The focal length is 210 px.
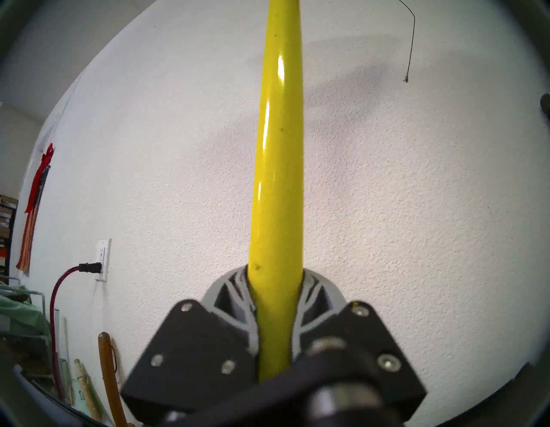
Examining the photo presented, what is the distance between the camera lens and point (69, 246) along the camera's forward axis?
62.9cm

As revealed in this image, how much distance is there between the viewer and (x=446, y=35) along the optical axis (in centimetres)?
28.5

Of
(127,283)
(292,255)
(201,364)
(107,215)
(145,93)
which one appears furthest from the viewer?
(145,93)

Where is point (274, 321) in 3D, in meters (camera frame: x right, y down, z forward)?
(0.001, 0.046, 0.083)

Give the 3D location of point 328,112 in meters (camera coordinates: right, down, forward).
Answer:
(0.096, -0.163, 0.343)

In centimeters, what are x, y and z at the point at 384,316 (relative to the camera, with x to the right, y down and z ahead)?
(13.9, 13.2, 23.8)

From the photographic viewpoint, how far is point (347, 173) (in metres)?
0.304

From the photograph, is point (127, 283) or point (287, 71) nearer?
point (287, 71)

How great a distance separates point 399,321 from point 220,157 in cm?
39.8

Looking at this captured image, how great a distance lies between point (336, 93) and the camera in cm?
34.7

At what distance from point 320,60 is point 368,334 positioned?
464 mm

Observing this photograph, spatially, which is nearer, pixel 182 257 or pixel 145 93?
pixel 182 257

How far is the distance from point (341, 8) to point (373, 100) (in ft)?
1.007

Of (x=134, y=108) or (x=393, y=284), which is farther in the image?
(x=134, y=108)

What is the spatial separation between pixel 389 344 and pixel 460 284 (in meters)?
0.249

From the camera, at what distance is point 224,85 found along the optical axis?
478mm

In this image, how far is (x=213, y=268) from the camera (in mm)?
354

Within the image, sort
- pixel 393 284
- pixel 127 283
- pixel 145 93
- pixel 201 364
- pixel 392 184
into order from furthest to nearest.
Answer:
pixel 145 93 → pixel 127 283 → pixel 392 184 → pixel 393 284 → pixel 201 364

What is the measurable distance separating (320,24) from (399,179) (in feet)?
1.325

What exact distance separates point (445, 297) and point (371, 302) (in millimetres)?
89

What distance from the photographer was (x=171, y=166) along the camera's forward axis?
1.553 ft

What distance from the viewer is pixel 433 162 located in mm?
258

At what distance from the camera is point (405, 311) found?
230mm
